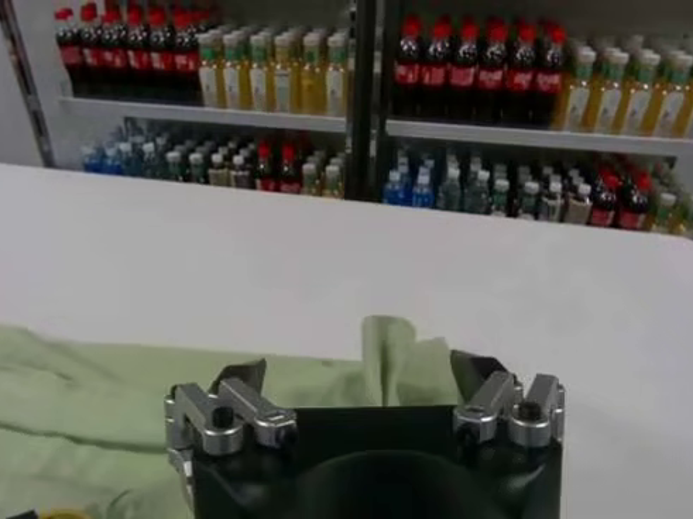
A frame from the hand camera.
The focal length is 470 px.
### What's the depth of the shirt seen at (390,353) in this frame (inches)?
14 inches

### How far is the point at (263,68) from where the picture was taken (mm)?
1279 millimeters

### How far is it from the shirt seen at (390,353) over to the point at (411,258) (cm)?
17 centimeters

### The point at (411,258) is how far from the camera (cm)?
50 centimeters

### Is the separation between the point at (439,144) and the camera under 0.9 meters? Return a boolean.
False

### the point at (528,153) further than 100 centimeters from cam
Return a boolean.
True

